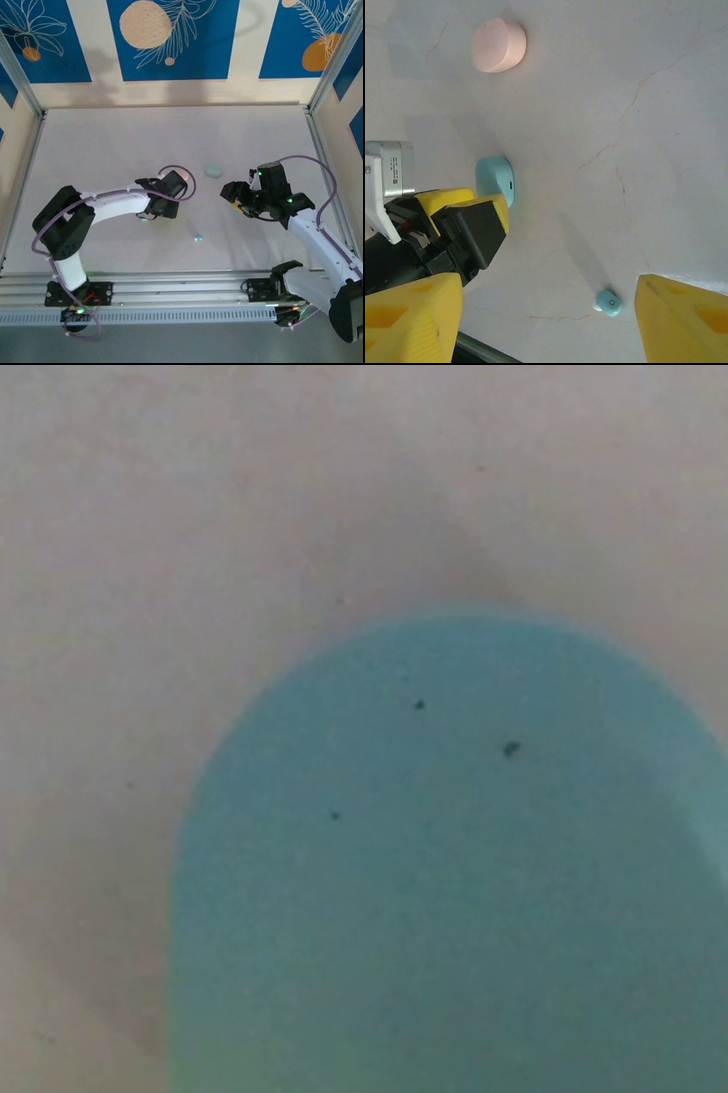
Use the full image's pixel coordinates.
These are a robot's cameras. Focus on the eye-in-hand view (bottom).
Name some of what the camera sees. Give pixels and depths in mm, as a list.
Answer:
- light blue oval charging case (481, 1088): 87 mm

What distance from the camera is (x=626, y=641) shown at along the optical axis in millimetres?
108

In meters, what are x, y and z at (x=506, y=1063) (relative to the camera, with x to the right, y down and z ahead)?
(0.009, 0.021, 0.087)

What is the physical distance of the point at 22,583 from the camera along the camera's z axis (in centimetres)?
11.0

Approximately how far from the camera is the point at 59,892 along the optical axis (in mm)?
113

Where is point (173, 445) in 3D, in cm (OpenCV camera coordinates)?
(-1.5, -2.3, 10.8)

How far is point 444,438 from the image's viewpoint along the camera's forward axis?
107 mm

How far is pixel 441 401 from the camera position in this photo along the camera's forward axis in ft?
0.349

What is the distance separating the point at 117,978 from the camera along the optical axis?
114 millimetres

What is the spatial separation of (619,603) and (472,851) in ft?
0.103

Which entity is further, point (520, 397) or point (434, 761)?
point (520, 397)

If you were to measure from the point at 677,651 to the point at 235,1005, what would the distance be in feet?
0.150

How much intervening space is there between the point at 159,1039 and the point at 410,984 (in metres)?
0.035

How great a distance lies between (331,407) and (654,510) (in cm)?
2.7

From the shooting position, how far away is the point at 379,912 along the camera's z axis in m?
0.086

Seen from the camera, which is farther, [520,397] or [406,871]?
[520,397]

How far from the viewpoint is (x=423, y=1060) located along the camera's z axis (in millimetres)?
87
